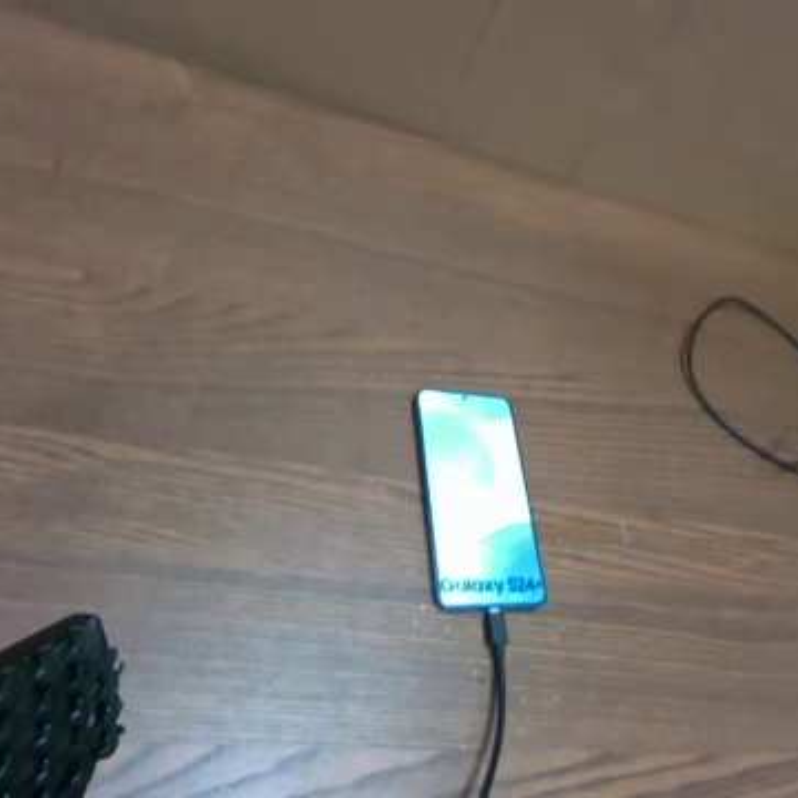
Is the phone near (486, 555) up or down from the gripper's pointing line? In the tool frame, the vertical direction toward the phone near (486, 555) is down.
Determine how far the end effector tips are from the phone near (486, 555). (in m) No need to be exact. From the end effector fingertips to the phone near (486, 555) it is 0.37 meters.
